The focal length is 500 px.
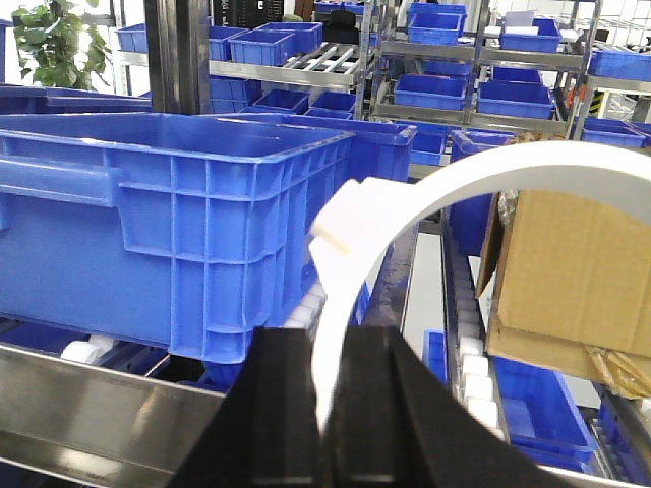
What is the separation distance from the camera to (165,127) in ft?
2.599

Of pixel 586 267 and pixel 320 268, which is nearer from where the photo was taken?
pixel 320 268

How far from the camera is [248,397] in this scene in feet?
0.284

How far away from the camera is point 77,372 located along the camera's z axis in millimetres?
362

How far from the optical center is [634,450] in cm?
41.5

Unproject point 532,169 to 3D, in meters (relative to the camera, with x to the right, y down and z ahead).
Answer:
(0.045, -0.012, 0.105)

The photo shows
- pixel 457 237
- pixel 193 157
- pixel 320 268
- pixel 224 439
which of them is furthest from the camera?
pixel 457 237

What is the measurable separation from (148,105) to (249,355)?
1125mm

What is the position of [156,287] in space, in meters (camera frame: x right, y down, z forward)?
(-0.131, 0.047, 0.397)

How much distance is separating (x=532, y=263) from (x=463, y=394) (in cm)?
12.6

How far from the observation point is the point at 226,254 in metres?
0.377

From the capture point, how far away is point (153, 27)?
1.005m

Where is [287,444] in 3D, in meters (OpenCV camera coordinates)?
(-0.005, 0.032, 0.074)

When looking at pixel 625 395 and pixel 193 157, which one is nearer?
pixel 193 157

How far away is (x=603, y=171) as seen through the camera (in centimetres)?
10.6

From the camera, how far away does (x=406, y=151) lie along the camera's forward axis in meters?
0.812

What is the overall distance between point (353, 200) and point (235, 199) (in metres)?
0.242

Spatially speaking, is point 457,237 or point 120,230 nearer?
point 120,230

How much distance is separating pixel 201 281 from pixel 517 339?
0.287 m

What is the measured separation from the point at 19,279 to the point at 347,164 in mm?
468

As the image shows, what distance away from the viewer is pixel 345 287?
0.355ft

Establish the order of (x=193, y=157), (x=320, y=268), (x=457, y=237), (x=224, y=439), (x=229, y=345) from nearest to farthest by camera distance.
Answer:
(x=224, y=439), (x=320, y=268), (x=193, y=157), (x=229, y=345), (x=457, y=237)

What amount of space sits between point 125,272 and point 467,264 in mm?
515
